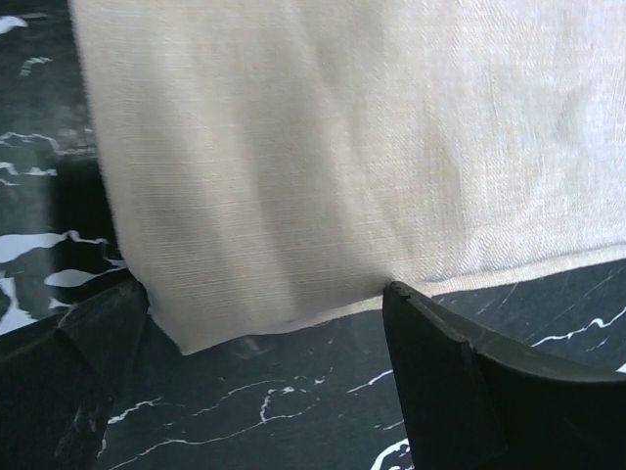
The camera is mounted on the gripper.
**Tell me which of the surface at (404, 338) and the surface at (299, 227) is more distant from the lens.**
The surface at (299, 227).

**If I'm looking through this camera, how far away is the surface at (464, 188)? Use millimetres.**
161 millimeters.

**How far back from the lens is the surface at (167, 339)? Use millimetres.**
157 millimeters.

